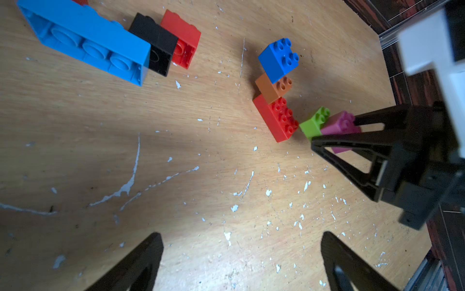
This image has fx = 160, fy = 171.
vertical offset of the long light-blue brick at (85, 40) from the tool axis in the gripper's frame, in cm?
up by 9.9
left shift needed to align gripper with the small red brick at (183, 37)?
Yes.
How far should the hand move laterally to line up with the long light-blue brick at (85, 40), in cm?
left by 10.5
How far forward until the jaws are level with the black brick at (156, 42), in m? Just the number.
0.089
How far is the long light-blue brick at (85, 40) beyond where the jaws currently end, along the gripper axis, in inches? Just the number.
2.7
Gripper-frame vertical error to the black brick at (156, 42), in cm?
up by 9.9
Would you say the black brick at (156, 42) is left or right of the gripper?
left
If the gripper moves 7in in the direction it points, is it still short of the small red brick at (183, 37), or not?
No.
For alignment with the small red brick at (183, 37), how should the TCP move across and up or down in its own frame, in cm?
left by 4.8; up by 10.4
